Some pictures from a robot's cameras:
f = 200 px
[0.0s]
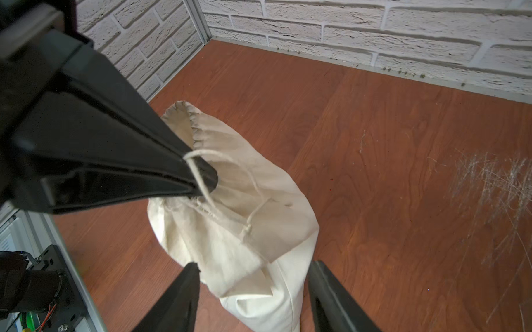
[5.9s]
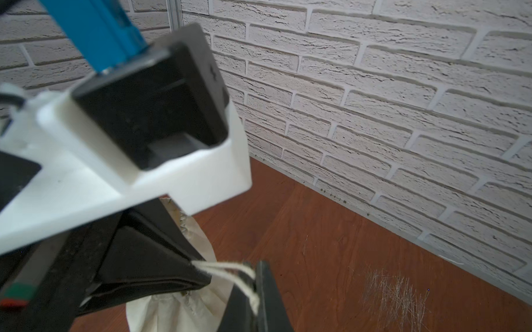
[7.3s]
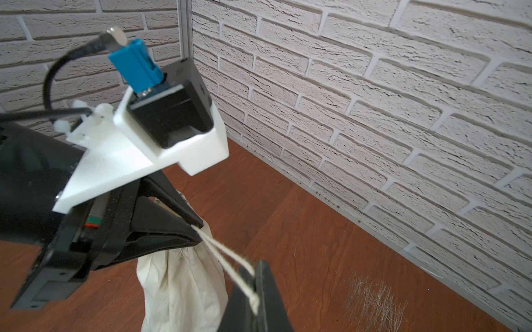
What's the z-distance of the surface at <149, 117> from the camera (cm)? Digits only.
8.2
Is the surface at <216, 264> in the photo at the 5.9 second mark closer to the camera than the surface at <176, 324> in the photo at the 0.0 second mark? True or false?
false
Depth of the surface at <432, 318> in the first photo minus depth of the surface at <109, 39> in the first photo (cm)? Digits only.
-26.2
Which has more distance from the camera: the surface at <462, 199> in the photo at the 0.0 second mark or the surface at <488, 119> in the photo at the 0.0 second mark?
surface at <488, 119> in the photo at the 0.0 second mark
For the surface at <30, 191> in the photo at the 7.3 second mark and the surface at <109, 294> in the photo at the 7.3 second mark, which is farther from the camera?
surface at <109, 294> in the photo at the 7.3 second mark
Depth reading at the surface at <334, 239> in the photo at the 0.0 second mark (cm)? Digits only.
32.8
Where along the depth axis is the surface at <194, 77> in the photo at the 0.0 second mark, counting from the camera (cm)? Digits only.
62.2
